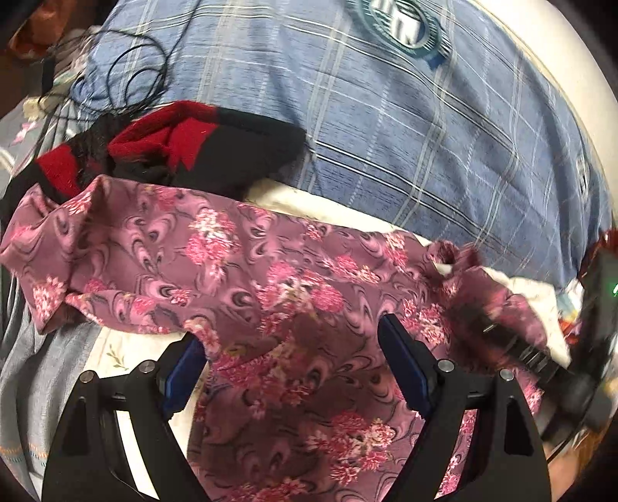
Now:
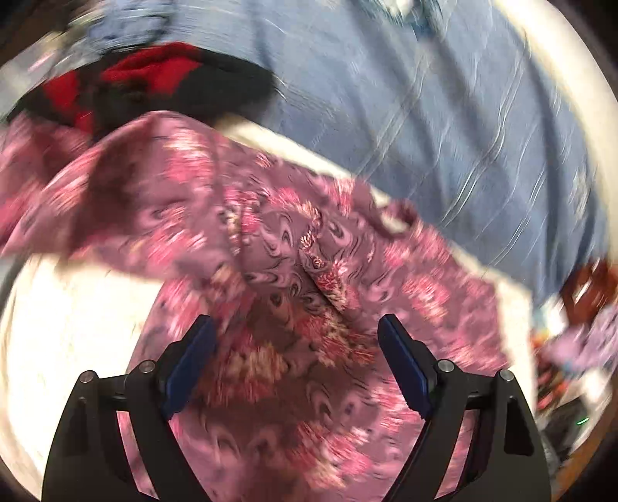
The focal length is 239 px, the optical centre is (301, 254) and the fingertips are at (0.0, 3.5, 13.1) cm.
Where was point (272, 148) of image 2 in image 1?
[313, 211]
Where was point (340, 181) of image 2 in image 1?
[390, 238]
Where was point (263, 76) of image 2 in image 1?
[292, 134]
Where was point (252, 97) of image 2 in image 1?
[283, 158]
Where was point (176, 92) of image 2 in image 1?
[198, 162]
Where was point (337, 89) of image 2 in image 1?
[366, 137]
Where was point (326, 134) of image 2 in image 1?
[362, 187]
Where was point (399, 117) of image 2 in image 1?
[428, 157]
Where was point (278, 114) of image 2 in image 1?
[312, 174]
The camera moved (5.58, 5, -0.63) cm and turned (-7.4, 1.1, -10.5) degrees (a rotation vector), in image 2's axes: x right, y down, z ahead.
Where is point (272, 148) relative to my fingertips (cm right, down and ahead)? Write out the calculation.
Same point in image 1: (313, 211)
Lens distortion: small
Corrected for the turn = (313, 211) rotated by (7.4, -1.1, 10.5) degrees = (319, 181)
Parallax in x = 319 - 272 = 47 px
Pixels from centre = 319 - 301 = 18 px
Depth = (focal length · move right - pixels from centre · move ahead) / parallax = (239 · 5.58 - 18 · (-0.63)) / 47 = (1333.62 - (-11.34)) / 47 = 1344.96 / 47 = 28.6 cm
Right of the camera ≈ -3.6 cm
Down from the camera ≈ -13.7 cm
Offset = (right, down, depth) - fingertips = (-3.6, -13.7, 28.6) - (0.0, 3.5, 13.1) = (-3.6, -17.2, 15.5) cm
Is that point where the fingertips would close? no
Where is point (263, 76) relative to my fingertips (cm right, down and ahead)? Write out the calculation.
Same point in image 1: (292, 134)
Lens distortion: too large to triangulate
Estimated depth ≈ 22.2 cm
Right of the camera ≈ -4.4 cm
Down from the camera ≈ -21.0 cm
Offset = (right, down, depth) - fingertips = (-4.4, -21.0, 22.2) - (0.0, 3.5, 13.1) = (-4.4, -24.5, 9.1) cm
Is that point where the fingertips would close? no
